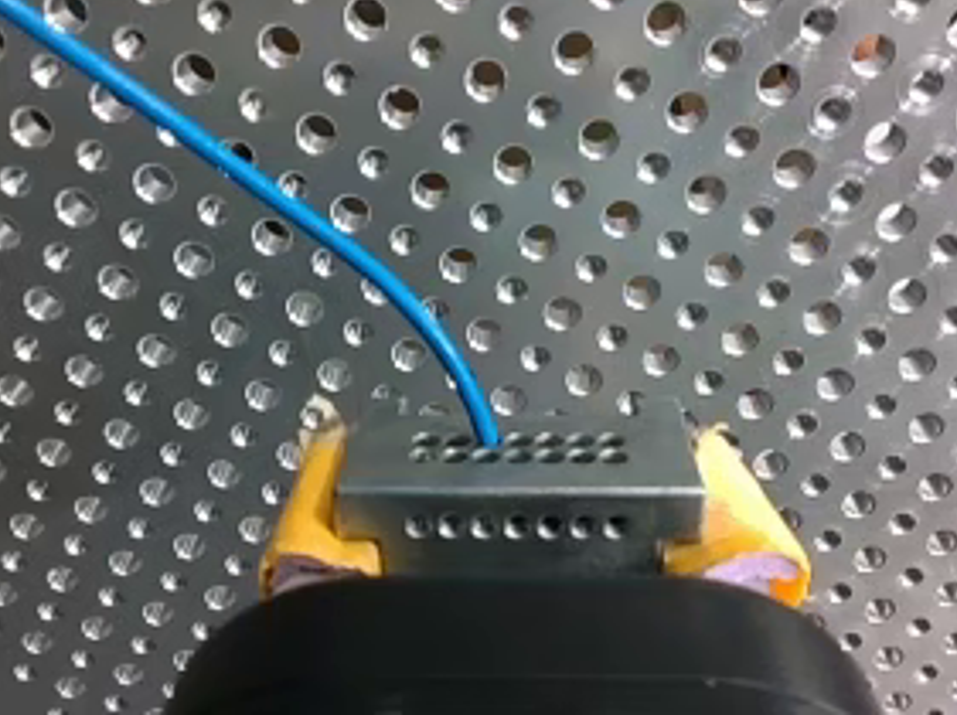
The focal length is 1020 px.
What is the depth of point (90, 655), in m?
0.31
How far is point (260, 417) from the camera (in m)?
0.27
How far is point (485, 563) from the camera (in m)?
0.12
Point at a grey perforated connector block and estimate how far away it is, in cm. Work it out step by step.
Pixel: (560, 505)
Endpoints: (337, 505), (701, 488)
Apparent size = √((701 − 337)² + (505 − 488)²) = 364 px
True size ≈ 4.0 cm
Depth = focal length × true size ÷ apparent size = 1020 × 4.0 ÷ 364 = 11.2 cm
